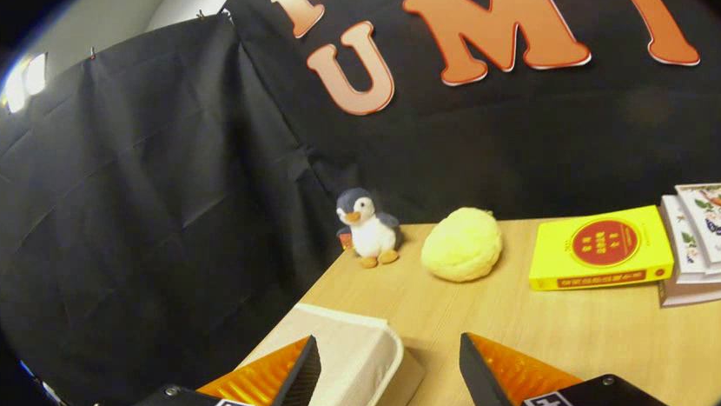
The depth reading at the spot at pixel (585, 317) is 31.3 cm.
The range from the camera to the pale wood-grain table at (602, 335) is 26.5 cm.
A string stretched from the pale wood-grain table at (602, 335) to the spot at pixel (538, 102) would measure 56.8 cm.
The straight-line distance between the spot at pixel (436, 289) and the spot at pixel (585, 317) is 32.3 cm.
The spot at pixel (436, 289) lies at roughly 56.9 cm from the camera.
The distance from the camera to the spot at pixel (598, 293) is 33.5 cm.
